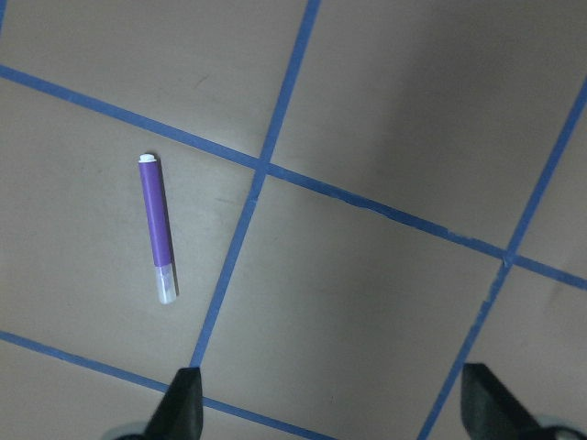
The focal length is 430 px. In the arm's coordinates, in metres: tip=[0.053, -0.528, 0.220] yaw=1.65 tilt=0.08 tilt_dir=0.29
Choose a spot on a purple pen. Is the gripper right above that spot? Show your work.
Purple pen: pixel (149, 170)
Going straight down, the gripper lands at: (307, 237)
Error right in the image: about -0.132 m
Error up in the image: about 0.065 m
Image right, in the arm's axes = (cos(yaw), sin(yaw)) = (cos(1.65), sin(1.65)) = (-0.079, 0.997)
Image up, in the arm's axes = (-sin(yaw), cos(yaw)) = (-0.997, -0.079)
Move = error right * image right + error up * image up = -0.132 * (-0.079, 0.997) + 0.065 * (-0.997, -0.079) = (-0.054, -0.137) m
Goal = tip + move = (0.053, -0.528) + (-0.054, -0.137) = (-0.001, -0.665) m
Length of the move = sqrt((-0.054)^2 + (-0.137)^2) = 0.147 m
Lined up (within 0.02 m)? 0.147 >= 0.02, so no
